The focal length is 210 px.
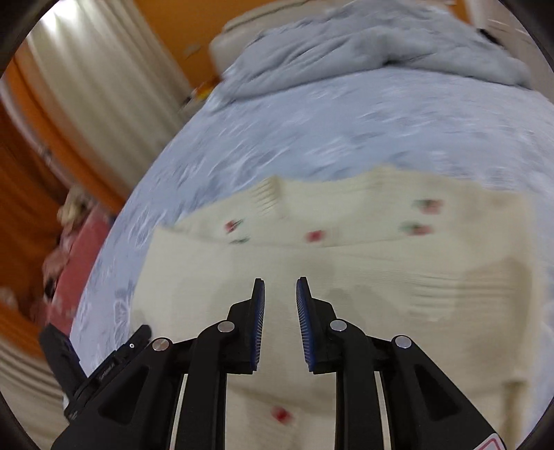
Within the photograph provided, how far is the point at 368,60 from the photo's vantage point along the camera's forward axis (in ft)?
1.599

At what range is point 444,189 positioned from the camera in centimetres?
18.7

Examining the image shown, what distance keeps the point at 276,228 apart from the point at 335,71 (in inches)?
24.36

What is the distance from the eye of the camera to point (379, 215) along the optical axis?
209mm

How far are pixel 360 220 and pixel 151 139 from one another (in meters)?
1.589

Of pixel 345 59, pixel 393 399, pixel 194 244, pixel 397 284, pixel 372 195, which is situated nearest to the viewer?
pixel 393 399

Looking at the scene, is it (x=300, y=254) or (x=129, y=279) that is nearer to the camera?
(x=300, y=254)

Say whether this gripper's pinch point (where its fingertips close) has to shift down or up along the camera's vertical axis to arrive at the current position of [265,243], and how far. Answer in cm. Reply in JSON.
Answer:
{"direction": "up", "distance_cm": 2.5}

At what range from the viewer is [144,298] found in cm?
26.1

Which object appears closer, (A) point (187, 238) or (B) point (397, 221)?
(B) point (397, 221)

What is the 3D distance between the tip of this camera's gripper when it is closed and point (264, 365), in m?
0.077

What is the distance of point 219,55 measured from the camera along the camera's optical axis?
3.598ft

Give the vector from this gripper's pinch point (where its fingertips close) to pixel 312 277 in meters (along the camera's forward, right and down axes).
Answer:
(0.058, 0.030, 0.003)

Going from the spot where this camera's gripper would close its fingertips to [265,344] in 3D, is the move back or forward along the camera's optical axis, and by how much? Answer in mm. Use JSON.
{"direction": "forward", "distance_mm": 35}

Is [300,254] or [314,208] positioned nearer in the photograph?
[300,254]

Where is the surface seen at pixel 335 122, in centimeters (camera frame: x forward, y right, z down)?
(35.0, 10.6, -20.4)

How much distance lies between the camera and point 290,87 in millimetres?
589

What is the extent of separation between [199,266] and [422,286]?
0.244 m

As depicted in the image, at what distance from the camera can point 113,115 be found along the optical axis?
94.0 cm

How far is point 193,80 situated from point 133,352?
2.179 metres

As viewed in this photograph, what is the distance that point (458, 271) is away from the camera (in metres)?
0.136

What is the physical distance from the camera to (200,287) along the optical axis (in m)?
0.233

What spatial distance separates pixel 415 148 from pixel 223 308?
1.050 ft

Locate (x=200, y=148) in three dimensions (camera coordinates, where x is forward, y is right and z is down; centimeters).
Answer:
(52.3, -21.0, -22.8)

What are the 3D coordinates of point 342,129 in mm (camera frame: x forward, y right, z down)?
(328, 111, -178)

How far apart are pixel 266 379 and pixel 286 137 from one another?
0.381 m

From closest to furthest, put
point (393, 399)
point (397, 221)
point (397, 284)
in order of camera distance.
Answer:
1. point (393, 399)
2. point (397, 284)
3. point (397, 221)
